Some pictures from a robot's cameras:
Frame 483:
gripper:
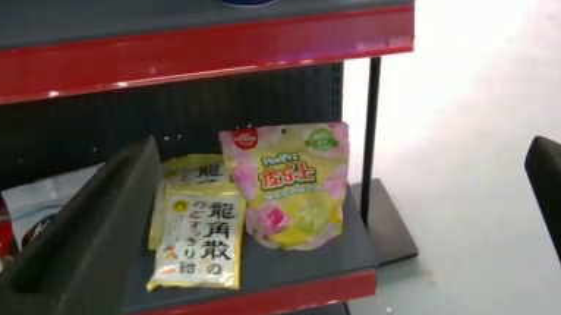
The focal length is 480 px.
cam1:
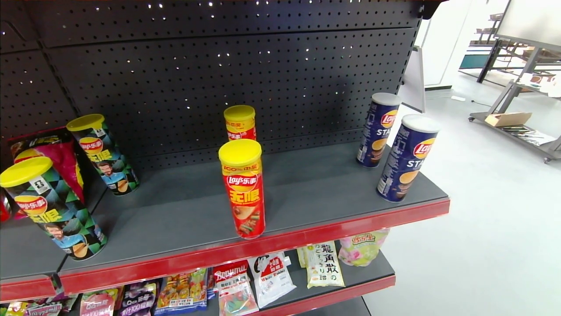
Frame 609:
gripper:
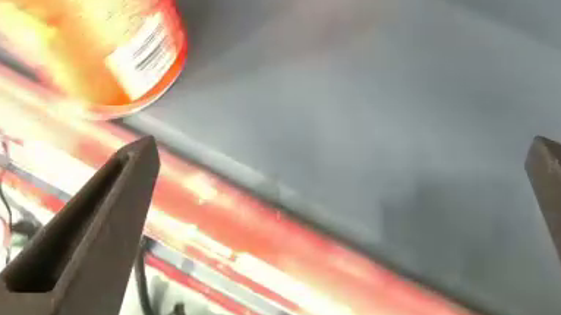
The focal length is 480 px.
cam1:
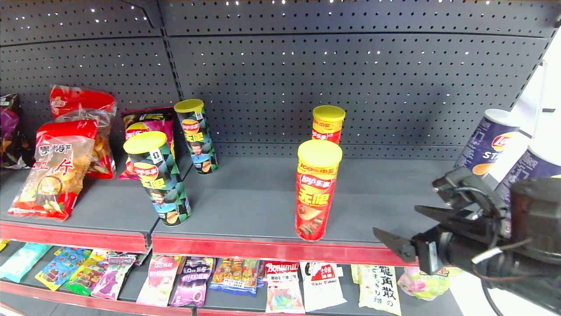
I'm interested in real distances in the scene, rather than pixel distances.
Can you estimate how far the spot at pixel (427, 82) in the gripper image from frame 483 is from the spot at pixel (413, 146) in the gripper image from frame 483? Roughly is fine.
0.4 m

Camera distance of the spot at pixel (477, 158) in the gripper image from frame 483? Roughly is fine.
1.6 m

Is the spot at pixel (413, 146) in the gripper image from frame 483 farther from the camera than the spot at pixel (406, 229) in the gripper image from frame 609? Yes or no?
Yes

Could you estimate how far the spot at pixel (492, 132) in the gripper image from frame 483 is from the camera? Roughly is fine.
1.7 m

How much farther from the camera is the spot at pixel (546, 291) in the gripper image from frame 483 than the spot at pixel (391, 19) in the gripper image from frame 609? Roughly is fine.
1.0 m

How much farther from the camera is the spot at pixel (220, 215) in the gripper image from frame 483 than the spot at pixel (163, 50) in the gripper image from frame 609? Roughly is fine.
0.6 m

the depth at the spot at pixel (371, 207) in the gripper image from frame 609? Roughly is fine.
0.2 m

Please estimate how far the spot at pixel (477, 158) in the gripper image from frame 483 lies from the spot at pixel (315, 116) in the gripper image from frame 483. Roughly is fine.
1.0 m

